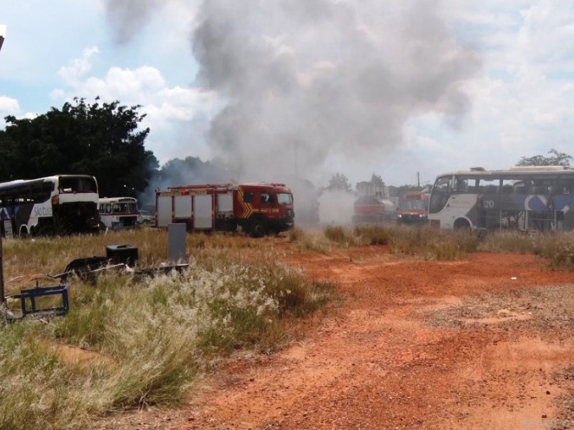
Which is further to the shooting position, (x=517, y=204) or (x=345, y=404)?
(x=517, y=204)

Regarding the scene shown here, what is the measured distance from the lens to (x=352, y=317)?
335 inches

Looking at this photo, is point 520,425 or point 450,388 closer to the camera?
point 520,425

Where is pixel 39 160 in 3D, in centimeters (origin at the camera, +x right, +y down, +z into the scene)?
(-1609, -355, 3854)

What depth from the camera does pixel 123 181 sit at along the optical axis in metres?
41.4

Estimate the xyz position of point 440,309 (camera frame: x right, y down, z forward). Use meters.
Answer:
(2.37, 1.46, 8.88)

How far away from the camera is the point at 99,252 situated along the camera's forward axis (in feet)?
49.4

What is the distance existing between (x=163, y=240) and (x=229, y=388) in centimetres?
1225

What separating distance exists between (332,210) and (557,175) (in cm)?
2150

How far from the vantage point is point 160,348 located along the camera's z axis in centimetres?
532

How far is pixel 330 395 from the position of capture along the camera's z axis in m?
5.10

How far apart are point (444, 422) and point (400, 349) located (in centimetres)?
217

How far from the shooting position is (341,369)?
19.3 ft

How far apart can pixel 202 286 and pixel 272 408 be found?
3024 mm

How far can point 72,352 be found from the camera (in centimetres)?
568

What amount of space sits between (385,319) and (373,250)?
36.2 feet

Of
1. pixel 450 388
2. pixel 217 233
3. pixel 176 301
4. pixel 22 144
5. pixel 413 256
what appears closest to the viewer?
pixel 450 388

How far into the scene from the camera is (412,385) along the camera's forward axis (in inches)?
206

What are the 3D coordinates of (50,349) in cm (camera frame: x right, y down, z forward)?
(-211, 120, 530)

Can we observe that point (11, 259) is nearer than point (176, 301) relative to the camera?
No

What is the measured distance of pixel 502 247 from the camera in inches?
737

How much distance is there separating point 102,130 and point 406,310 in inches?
1397

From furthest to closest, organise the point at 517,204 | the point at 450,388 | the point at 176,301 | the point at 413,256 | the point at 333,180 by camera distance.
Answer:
the point at 333,180 > the point at 517,204 > the point at 413,256 > the point at 176,301 > the point at 450,388
